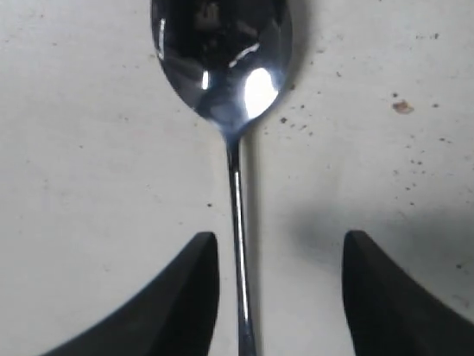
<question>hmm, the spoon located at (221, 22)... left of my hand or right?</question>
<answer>Left.</answer>
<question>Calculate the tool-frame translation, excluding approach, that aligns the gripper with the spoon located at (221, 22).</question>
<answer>Left: 1.6 centimetres, up: 6.4 centimetres.</answer>
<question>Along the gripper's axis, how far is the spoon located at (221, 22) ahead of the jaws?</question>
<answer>1.8 centimetres.</answer>
